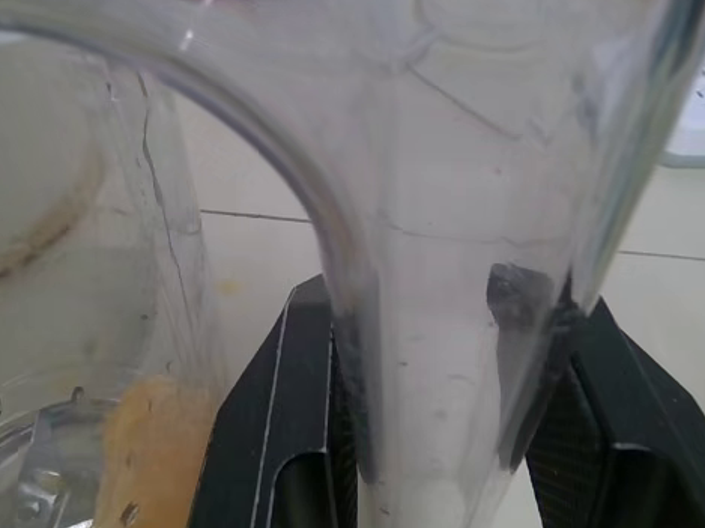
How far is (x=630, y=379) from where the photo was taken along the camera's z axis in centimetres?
6.8

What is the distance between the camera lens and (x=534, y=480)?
78 millimetres

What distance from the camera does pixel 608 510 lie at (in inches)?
2.49

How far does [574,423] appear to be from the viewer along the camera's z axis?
2.58 inches

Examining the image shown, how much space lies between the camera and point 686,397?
0.215 feet

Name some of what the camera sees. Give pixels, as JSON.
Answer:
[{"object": "clear handle", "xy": [475, 119]}]

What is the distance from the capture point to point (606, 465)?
61 millimetres

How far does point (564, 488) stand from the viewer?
2.72 inches

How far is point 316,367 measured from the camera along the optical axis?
2.66 inches
